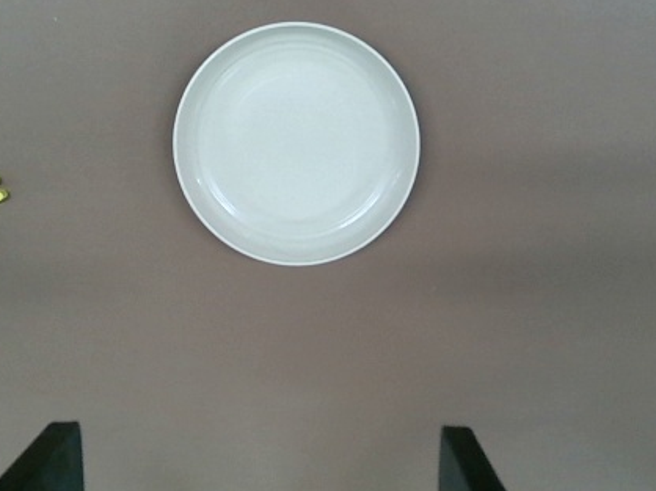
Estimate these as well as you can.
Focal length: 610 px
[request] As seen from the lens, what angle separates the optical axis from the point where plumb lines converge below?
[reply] around 20°
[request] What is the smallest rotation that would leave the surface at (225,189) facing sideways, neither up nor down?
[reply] around 76°
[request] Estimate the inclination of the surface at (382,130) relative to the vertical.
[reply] around 71°
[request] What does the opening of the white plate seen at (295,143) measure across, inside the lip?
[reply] around 187 millimeters
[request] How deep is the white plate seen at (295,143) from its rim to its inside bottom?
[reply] around 18 millimeters
